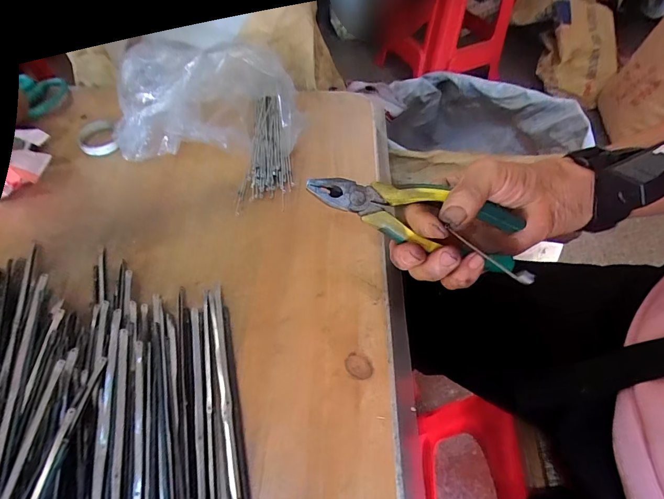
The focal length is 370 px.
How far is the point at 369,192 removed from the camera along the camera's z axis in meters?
0.27

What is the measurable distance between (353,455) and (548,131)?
0.58m

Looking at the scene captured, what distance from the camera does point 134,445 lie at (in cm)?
22.0

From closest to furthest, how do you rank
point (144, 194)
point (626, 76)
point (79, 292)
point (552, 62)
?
point (79, 292), point (144, 194), point (626, 76), point (552, 62)

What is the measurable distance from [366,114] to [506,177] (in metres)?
0.23

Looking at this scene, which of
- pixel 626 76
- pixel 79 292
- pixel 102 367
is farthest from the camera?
pixel 626 76

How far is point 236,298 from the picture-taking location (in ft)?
0.96

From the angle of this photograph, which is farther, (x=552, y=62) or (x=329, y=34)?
(x=329, y=34)

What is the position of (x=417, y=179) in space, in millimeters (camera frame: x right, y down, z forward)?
(113, -93, 486)

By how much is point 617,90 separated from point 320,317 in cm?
157.2

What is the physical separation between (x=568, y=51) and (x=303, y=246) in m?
1.70

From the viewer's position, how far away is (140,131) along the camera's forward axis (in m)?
0.35

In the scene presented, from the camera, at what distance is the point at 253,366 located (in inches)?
10.29

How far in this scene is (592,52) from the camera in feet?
4.83

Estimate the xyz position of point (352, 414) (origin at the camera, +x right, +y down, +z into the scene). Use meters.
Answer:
(0.013, 0.109, 0.243)

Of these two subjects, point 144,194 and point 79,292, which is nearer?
point 79,292

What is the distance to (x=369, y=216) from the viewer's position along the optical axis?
26.5 cm

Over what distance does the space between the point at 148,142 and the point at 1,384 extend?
23.4 cm

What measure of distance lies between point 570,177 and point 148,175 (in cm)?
37.8

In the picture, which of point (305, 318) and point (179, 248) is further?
point (179, 248)

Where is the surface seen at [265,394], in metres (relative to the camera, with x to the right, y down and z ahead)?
(-0.045, 0.098, 0.250)

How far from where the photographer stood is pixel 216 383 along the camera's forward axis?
0.826 ft

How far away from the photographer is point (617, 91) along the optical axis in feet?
4.27
